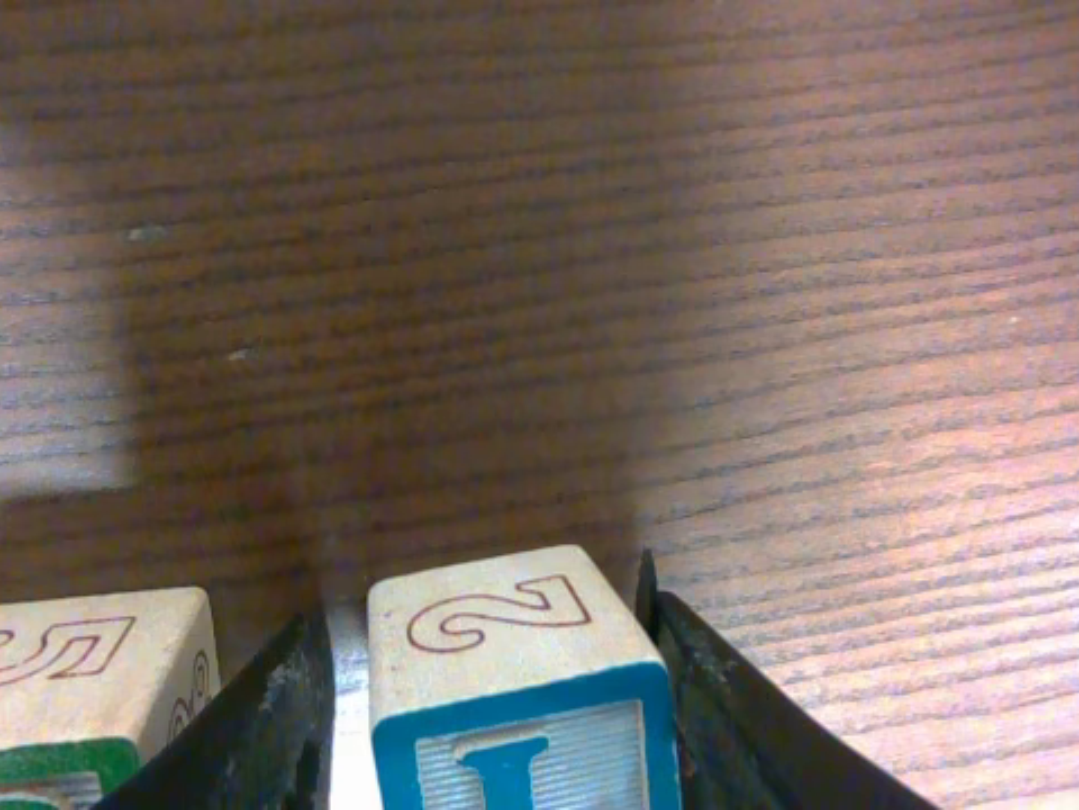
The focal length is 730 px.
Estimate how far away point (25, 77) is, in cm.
8.0
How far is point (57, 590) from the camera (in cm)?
9.2
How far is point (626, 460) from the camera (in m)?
0.099
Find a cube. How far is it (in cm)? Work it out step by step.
Location: (520, 700)
Edge pixels: (373, 684), (667, 677)
Apparent span = √((667 − 373)² + (684 − 677)²) = 294 px
Actual span ≈ 2.9 cm
Distance from the camera = focal length × actual span ÷ apparent span = 730 × 2.9 ÷ 294 = 7.2 cm
